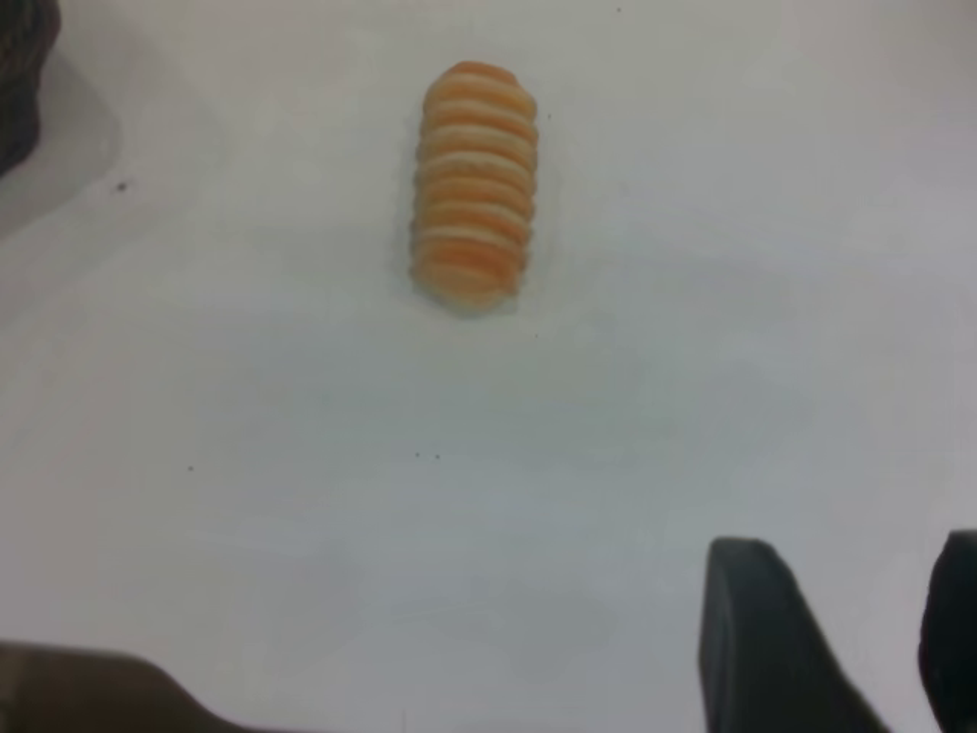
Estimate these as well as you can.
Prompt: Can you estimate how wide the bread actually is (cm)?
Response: approx. 6.1 cm

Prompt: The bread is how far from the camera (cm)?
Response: approx. 46.3 cm

